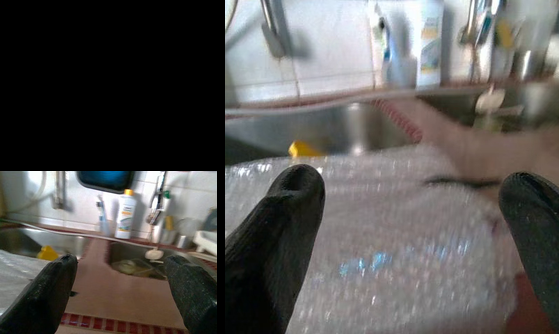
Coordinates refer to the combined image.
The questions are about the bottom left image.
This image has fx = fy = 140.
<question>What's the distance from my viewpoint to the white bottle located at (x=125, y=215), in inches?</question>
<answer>24.4 in</answer>
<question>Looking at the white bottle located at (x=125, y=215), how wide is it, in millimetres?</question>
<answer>71 mm</answer>
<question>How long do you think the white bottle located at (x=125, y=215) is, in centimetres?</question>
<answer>22.2 cm</answer>
